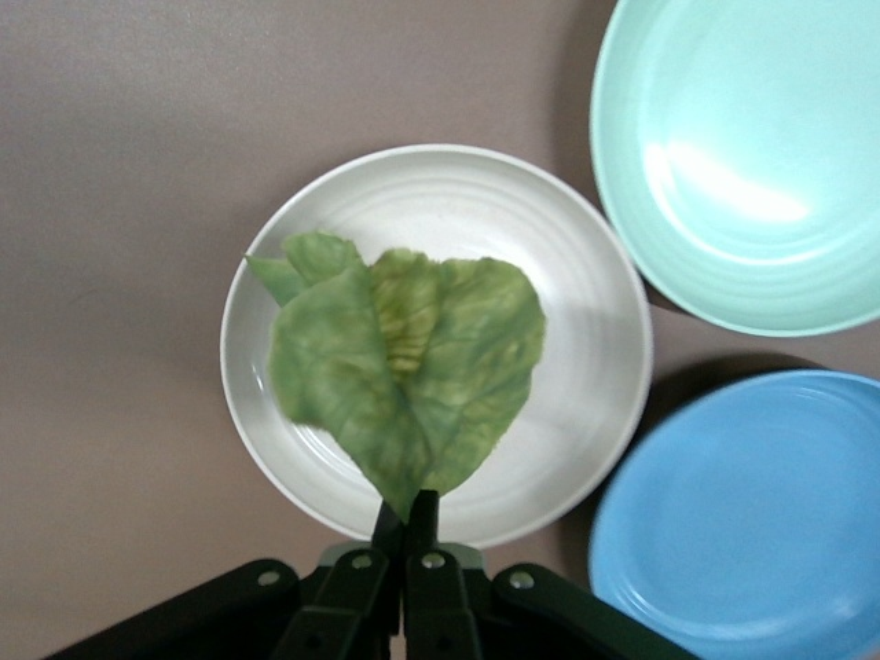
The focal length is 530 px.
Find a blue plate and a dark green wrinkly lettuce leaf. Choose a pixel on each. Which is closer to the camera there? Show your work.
Blue plate: at (737, 528), depth ≈ 29.8 cm
Dark green wrinkly lettuce leaf: at (407, 354), depth ≈ 15.0 cm
Depths: 15.0 < 29.8
Answer: dark green wrinkly lettuce leaf
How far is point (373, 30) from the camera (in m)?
0.229
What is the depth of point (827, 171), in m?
0.241
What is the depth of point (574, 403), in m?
0.265
